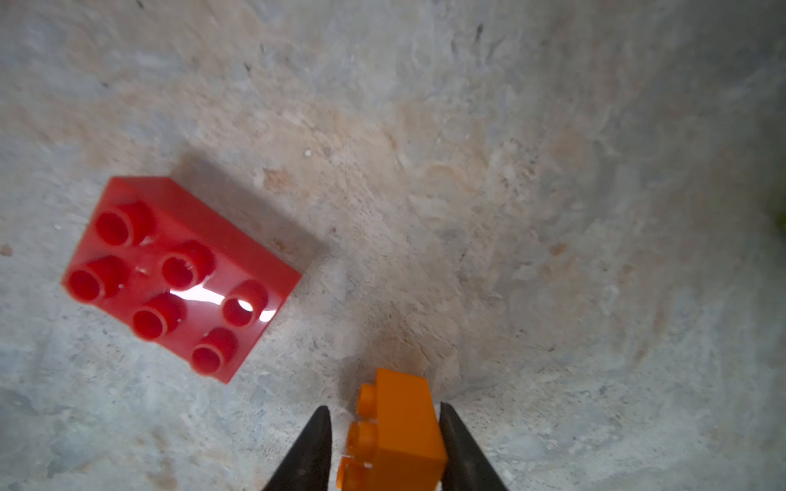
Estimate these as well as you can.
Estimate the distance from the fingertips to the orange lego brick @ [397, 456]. 2.2 centimetres.
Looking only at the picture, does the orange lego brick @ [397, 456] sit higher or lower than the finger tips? Lower.
